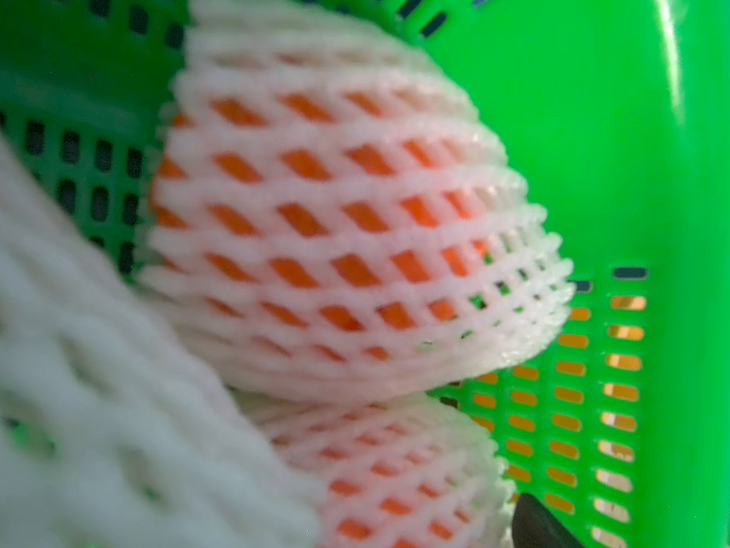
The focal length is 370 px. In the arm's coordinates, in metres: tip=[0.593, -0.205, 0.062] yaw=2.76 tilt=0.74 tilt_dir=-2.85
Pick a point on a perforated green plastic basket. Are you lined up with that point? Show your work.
Perforated green plastic basket: pixel (579, 26)
Spot straight below the gripper: (357, 492)
Gap right in the image ≈ 0.032 m
Gap up in the image ≈ 0.101 m
Image right, in the arm's axes = (cos(yaw), sin(yaw)) = (cos(2.76), sin(2.76)) = (-0.928, 0.372)
Image up, in the arm's axes = (-sin(yaw), cos(yaw)) = (-0.372, -0.928)
Move = gap right × image right + gap up × image up = 0.032 × (-0.928, 0.372) + 0.101 × (-0.372, -0.928) = (-0.067, -0.082) m
New position = tip + move = (0.593, -0.205) + (-0.067, -0.082) = (0.526, -0.287) m
Length of the move = √((-0.067)² + (-0.082)²) = 0.106 m
Lined up (within 0.02 m)? 0.106 ≥ 0.02, so no
